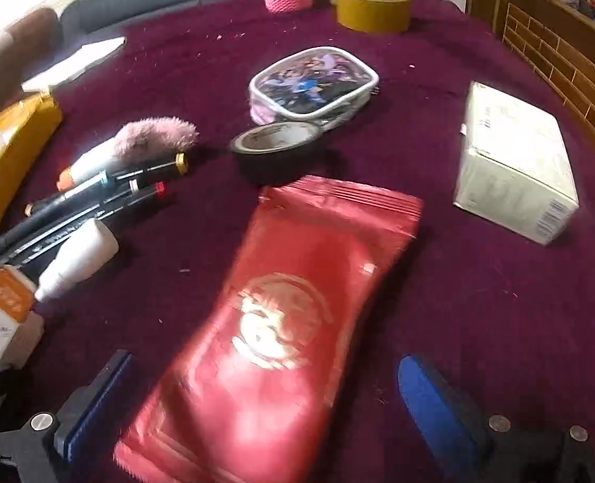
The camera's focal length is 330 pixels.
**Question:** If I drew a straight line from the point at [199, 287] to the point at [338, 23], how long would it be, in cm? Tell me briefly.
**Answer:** Around 42.1 cm, point to point.

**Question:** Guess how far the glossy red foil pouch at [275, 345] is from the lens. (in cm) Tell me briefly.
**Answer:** Looks like 12.1 cm.

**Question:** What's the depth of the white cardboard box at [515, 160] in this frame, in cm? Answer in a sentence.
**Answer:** It's 15.2 cm away.

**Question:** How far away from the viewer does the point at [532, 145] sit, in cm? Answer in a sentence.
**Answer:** It's about 16.2 cm away.

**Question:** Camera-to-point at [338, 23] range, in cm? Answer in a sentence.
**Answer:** Its depth is about 38.9 cm.

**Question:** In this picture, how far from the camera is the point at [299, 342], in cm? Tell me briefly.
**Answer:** 12.1 cm, roughly.

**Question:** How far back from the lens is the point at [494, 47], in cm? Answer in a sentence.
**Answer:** That's 33.1 cm.

